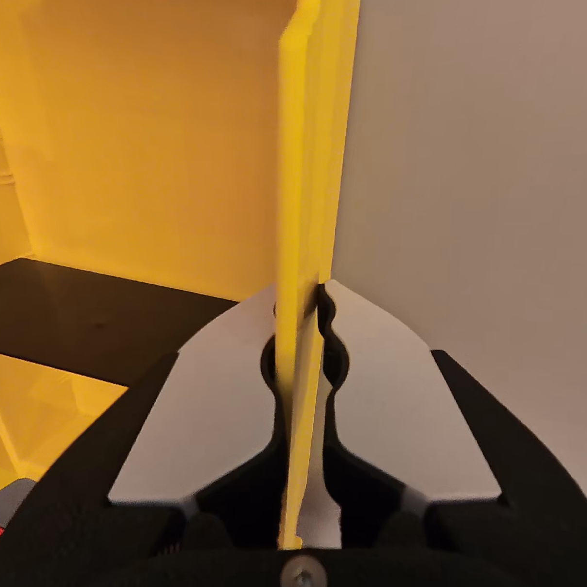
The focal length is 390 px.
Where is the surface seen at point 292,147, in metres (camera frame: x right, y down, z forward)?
(0.000, -0.030, 0.082)

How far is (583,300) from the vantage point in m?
0.156

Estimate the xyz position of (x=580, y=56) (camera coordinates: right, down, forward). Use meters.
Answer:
(0.096, -0.078, 0.128)

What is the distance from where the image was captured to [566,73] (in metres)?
0.131

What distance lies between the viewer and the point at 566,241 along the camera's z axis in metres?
0.150

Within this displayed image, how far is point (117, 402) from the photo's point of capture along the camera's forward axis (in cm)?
8.3

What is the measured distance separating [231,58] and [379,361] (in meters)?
0.137

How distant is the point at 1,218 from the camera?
0.213 m

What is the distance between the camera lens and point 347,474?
68mm

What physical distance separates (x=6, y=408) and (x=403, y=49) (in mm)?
277

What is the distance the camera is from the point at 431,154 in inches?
6.09

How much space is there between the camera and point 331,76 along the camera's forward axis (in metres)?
0.106

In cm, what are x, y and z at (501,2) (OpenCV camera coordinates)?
(6.9, -9.5, 13.0)

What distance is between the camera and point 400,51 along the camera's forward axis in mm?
145
